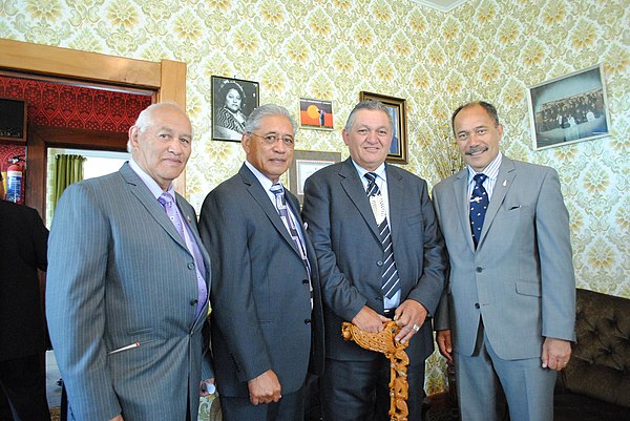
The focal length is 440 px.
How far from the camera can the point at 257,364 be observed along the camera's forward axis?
1.47 meters

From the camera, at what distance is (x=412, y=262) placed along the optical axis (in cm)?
183

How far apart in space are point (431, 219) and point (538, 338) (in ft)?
2.05

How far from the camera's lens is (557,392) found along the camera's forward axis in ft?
7.23

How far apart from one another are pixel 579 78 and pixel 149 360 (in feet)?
9.22

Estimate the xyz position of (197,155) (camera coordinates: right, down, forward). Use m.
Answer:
(-0.69, -0.32, 2.56)

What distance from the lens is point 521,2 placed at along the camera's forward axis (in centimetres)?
305

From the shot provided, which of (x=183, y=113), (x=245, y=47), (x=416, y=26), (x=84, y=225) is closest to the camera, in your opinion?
(x=84, y=225)

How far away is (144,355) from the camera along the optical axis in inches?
49.6

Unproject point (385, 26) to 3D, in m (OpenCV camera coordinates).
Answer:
(0.53, -1.38, 3.27)

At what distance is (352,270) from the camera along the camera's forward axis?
1.78 meters

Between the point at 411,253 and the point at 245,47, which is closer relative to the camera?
the point at 411,253

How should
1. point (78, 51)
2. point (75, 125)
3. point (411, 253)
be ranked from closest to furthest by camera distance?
1. point (411, 253)
2. point (78, 51)
3. point (75, 125)

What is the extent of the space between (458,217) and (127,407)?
1.43 m

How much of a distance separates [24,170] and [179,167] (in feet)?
13.2

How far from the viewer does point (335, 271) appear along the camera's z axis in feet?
5.71

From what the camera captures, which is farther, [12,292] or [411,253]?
[12,292]

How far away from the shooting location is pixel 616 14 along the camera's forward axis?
8.21 feet

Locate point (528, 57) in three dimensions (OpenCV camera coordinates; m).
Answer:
(1.47, -1.05, 3.01)

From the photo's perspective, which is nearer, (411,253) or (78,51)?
(411,253)

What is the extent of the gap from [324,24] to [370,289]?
2.03 metres

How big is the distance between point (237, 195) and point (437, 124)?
233cm

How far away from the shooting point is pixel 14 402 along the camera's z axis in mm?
2547
